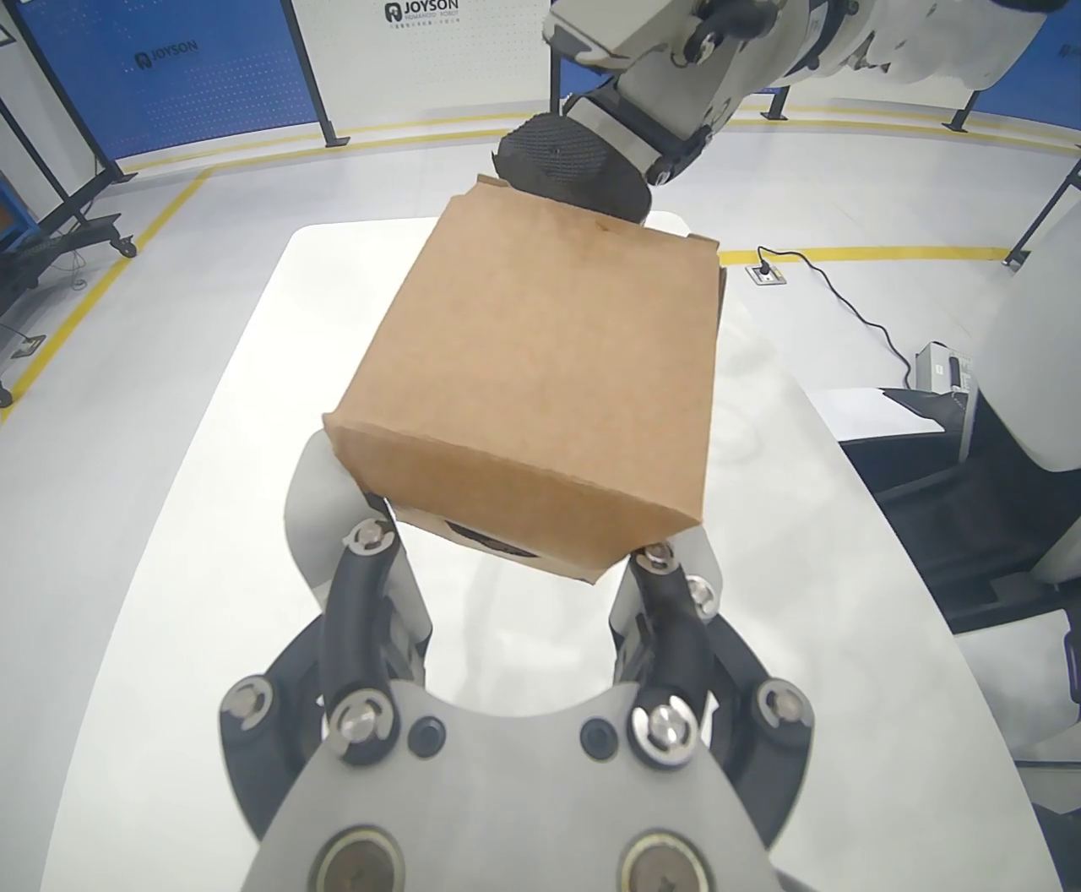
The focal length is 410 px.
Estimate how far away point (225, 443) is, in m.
0.365
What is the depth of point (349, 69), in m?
2.272
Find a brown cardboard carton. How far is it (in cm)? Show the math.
Position in the image: (542, 372)
Edges: (390, 306), (709, 435)
Size in the image = √((709 - 390)² + (435 - 306)²) = 344 px
Real size ≈ 7.7 cm
Depth = focal length · real size / size in the image = 410 · 7.7 / 344 = 9.2 cm
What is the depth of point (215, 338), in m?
1.452
